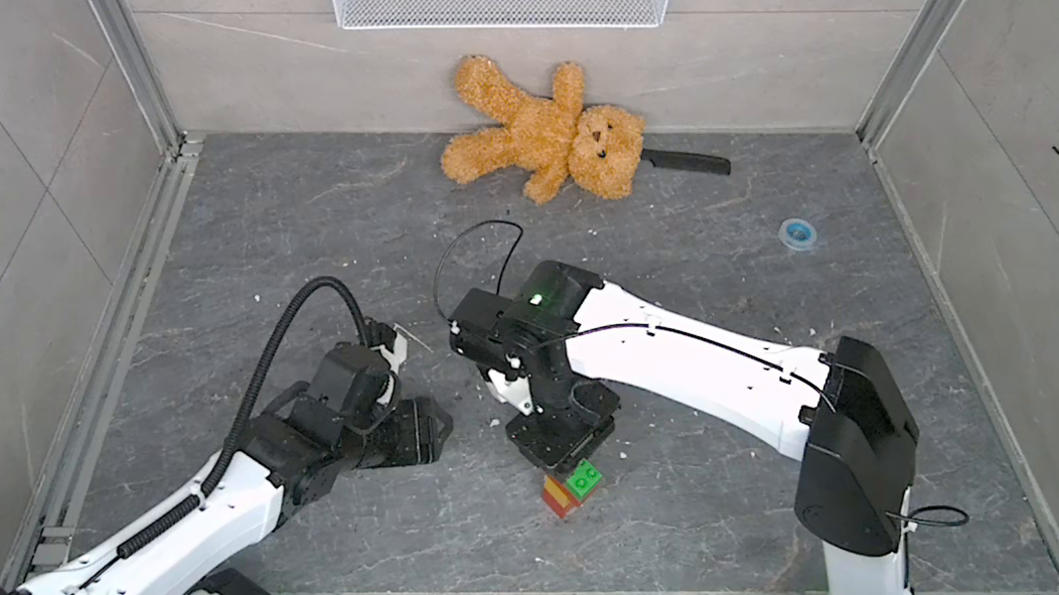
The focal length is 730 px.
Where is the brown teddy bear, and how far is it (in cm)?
(560, 143), 113.6 cm
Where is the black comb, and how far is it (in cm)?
(717, 164), 119.9 cm
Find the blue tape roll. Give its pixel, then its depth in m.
(796, 234), 1.101 m
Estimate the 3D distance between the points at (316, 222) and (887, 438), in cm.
82.7
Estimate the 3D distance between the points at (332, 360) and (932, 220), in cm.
96.3
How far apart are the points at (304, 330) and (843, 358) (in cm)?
70.9
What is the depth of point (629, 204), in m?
1.140
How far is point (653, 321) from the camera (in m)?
0.551
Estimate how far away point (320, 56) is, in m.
1.141
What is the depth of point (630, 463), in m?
0.887
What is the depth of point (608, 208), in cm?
113.8
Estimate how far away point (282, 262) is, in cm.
107.7
